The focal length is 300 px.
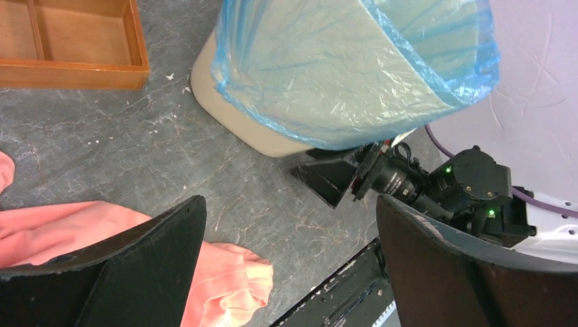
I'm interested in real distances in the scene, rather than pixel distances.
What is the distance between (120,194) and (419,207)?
34.5cm

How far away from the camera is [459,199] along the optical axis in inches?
12.17

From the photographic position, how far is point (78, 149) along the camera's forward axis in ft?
0.977

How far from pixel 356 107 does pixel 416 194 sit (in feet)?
0.616

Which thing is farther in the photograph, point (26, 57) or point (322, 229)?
point (322, 229)

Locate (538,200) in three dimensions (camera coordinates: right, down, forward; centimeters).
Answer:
(29.2, 4.3, 34.8)

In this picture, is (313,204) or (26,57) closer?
(26,57)

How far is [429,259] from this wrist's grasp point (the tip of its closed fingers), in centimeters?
7.4

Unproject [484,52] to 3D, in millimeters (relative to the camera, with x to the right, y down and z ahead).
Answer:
(191, -112, 291)

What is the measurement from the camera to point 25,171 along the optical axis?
0.888ft

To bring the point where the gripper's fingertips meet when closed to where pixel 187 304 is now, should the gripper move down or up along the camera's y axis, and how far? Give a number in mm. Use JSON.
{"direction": "down", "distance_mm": 121}

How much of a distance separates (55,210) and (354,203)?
0.419 metres

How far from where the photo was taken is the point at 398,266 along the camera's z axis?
0.117m

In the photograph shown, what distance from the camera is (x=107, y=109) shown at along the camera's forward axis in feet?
1.051

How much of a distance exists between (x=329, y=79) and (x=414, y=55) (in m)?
0.060

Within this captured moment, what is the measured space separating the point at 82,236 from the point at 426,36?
0.399 meters

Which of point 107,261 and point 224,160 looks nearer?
point 107,261

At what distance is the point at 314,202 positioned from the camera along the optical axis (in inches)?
18.61

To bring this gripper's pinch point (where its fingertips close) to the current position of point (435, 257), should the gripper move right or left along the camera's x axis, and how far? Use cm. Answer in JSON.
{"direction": "right", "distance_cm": 4.4}

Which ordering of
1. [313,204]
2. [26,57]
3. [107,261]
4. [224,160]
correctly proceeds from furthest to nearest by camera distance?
1. [313,204]
2. [224,160]
3. [26,57]
4. [107,261]

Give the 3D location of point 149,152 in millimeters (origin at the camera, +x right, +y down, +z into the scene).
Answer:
(-166, -13, 338)

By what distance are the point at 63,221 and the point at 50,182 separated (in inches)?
1.86

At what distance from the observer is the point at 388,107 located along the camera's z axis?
0.220m

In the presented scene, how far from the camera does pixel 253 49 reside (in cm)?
23.4

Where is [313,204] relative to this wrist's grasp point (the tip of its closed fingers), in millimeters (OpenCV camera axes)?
(33, 46, 321)

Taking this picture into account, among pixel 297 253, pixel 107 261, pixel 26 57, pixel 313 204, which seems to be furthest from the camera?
pixel 313 204

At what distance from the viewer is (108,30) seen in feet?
1.090
